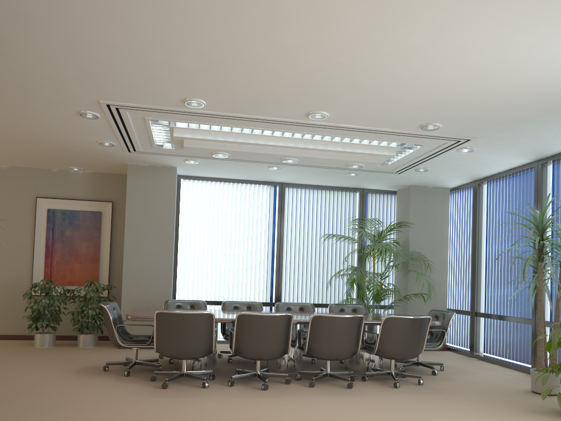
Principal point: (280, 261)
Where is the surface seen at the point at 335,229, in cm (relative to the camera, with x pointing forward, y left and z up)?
(942, -106, 63)

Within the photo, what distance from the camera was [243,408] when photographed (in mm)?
4572

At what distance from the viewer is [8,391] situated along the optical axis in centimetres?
490

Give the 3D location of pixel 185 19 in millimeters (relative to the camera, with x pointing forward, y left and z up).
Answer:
(3413, 672, 1712)

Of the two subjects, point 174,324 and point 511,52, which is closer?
point 511,52

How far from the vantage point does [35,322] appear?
779 cm

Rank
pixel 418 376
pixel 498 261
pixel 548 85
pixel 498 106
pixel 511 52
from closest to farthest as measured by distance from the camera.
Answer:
pixel 511 52 → pixel 548 85 → pixel 498 106 → pixel 418 376 → pixel 498 261

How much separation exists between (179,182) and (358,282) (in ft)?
12.5

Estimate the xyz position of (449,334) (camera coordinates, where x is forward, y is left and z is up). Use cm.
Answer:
(927, -324, -138)

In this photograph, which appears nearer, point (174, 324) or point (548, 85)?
point (548, 85)

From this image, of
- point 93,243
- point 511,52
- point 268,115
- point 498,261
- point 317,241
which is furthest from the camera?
point 317,241

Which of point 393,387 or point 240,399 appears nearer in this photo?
point 240,399

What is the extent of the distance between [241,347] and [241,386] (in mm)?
460

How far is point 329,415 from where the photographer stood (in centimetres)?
441

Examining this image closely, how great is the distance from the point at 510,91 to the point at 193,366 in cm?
462

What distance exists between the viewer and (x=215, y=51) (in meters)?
3.88

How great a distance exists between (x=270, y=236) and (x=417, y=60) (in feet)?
18.2

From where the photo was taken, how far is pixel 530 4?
3.09 meters

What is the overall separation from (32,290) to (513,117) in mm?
7478

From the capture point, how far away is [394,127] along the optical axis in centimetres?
565

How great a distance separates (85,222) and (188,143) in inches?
140

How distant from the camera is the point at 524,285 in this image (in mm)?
7259

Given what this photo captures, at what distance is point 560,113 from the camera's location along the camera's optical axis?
4989mm
